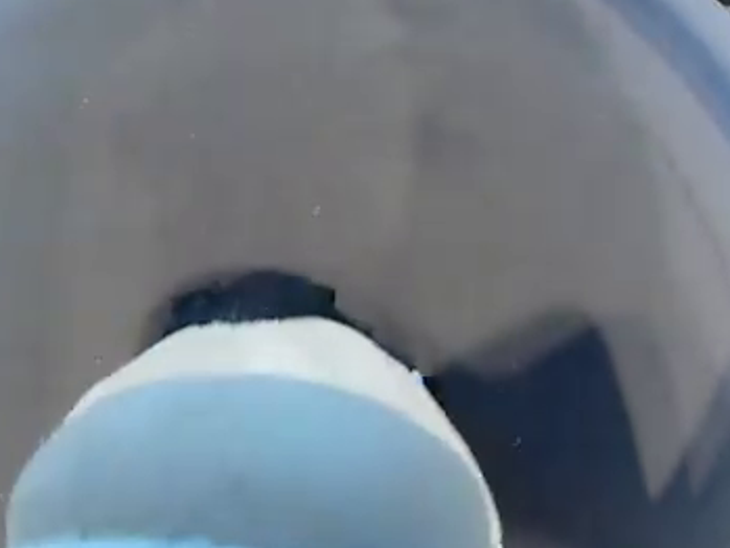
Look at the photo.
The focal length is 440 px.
**Question:** Please tell me the depth of the spot at <505, 461> as seen from the camera. Round it. Tell me briefly.
**Answer:** Depth: 0.14 m.

**Question:** How far apart, point to point, are the spot at <553, 116> and the spot at <505, 461>? Round it. Tell me briefly.
**Answer:** Somewhere around 0.14 m.

**Question:** what depth is the spot at <394, 262> at
Round it. Tell me briefly.
**Answer:** The spot at <394, 262> sits about 0.15 m away.

**Question:** Distance, the spot at <584, 406> to the spot at <325, 97>? Round it. Tell me briefly.
**Answer:** Around 0.15 m, point to point.

**Question:** Find the depth of the spot at <132, 72>. Round it. Tell me briefly.
**Answer:** I'd say 0.15 m.

**Question:** Find the depth of the spot at <616, 166>. Round it. Tell me briefly.
**Answer:** I'd say 0.18 m.

**Question:** For this photo, is the spot at <553, 116> or the spot at <584, 406> closer to the camera? Tell me briefly.
**Answer:** The spot at <584, 406>, by the look of it.

**Question:** The spot at <325, 97> is how far from the camera? Round it. Tell me briefly.
**Answer:** The spot at <325, 97> sits about 0.16 m away.

